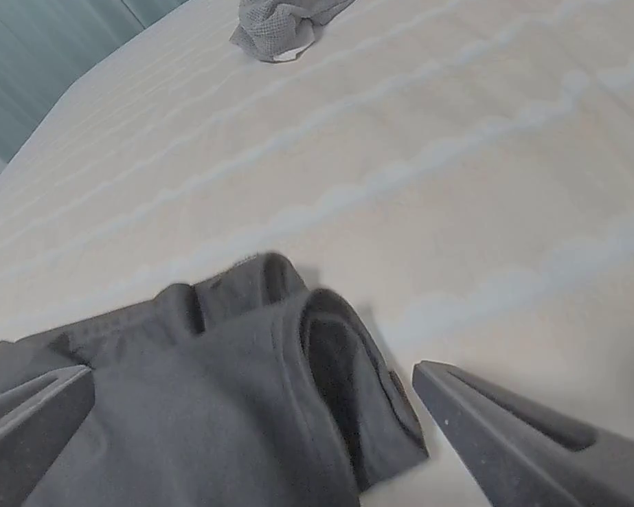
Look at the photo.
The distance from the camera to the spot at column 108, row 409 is 15.2 centimetres.
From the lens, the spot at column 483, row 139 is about 16.8 centimetres away.
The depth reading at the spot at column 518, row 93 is 17.1 centimetres.
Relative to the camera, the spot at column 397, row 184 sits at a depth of 17.8 centimetres.
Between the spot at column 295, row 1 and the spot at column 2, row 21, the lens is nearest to the spot at column 295, row 1.
